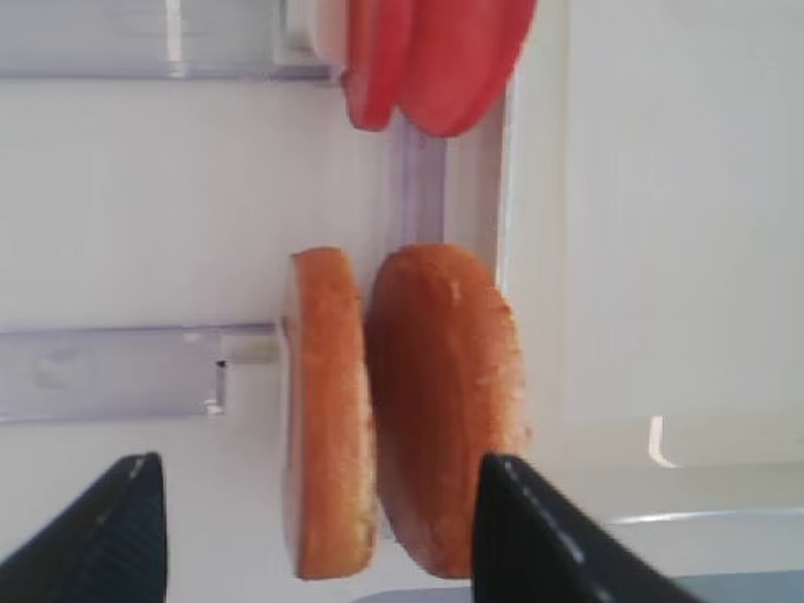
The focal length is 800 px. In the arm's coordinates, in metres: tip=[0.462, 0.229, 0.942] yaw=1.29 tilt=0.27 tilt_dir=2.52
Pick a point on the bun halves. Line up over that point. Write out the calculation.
Bun halves: at (401, 411)
Spot straight below the gripper: (289, 379)
Error right in the image ≈ 0.034 m
Error up in the image ≈ -0.016 m
Image right, in the arm's axes = (cos(yaw), sin(yaw)) = (cos(1.29), sin(1.29)) = (0.277, 0.961)
Image up, in the arm's axes = (-sin(yaw), cos(yaw)) = (-0.961, 0.277)
Move = error right × image right + error up × image up = 0.034 × (0.277, 0.961) + (-0.016) × (-0.961, 0.277) = (0.025, 0.028) m
Target = tip + move = (0.462, 0.229) + (0.025, 0.028) = (0.487, 0.257) m
Distance to move = √(0.025² + 0.028²) = 0.038 m
Lined up to begin with (within 0.02 m)? 0.038 ≥ 0.02, so no
